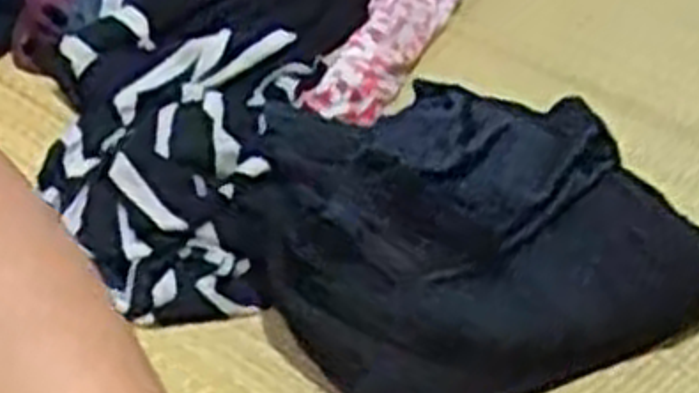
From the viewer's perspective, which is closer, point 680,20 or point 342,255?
point 342,255

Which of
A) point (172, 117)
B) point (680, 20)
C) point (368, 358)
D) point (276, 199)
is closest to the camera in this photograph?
point (368, 358)

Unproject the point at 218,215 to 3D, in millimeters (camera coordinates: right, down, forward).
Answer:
(-78, 11, 776)

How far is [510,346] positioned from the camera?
70.5 cm

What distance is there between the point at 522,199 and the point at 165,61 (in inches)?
10.89

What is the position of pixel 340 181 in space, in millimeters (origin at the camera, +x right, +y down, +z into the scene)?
(-5, -8, 741)

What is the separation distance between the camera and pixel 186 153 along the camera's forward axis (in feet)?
2.61

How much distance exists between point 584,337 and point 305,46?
0.33 metres

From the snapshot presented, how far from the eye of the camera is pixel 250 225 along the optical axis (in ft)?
2.49

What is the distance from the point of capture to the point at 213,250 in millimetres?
770

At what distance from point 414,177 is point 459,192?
0.088 feet

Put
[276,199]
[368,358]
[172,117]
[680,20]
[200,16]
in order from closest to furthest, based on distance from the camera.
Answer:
[368,358], [276,199], [172,117], [200,16], [680,20]

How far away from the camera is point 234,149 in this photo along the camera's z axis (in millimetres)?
791

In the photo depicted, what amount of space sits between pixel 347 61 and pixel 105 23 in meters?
0.17

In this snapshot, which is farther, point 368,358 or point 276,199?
point 276,199

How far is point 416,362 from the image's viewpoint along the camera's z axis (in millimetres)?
687

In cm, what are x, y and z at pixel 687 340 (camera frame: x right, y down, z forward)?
(19.6, 8.4, 77.4)

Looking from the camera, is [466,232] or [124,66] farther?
[124,66]

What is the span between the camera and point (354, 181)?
2.421ft

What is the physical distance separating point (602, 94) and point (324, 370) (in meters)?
0.36

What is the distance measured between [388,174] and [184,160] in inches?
5.21

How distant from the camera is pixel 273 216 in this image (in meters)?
0.75

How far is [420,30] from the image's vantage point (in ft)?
3.21
